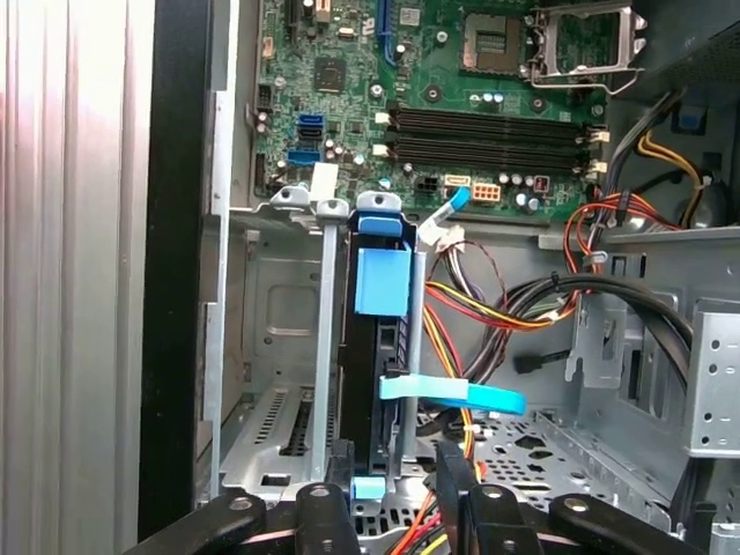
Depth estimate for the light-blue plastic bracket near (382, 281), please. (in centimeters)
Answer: Roughly 18.0 centimeters.
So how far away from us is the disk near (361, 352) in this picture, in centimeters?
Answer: Somewhere near 18.5 centimeters.
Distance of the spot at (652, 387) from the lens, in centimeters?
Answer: The spot at (652, 387) sits about 32.2 centimeters away.
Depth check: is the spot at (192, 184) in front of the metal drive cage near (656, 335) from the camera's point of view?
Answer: yes
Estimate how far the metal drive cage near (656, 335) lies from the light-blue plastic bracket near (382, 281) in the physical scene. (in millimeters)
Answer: Best guess: 159 millimeters.
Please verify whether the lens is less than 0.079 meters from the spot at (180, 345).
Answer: no
